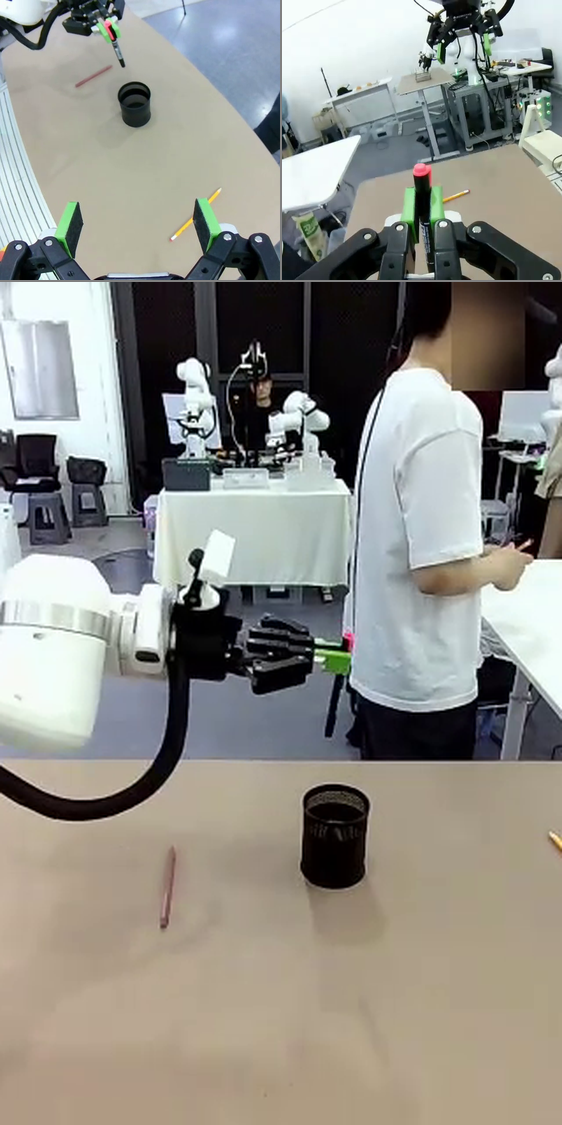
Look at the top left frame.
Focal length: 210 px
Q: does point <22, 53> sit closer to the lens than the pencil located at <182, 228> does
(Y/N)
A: N.
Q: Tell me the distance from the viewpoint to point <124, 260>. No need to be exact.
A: Somewhere near 0.45 m.
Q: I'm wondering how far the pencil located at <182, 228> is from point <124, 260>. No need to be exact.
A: I'd say 0.16 m.
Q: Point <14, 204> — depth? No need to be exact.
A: I'd say 0.65 m.
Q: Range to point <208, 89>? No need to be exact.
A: It's about 0.63 m away.
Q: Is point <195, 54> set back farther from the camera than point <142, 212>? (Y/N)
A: Y.
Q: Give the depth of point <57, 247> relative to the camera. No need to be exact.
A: I'd estimate 0.09 m.
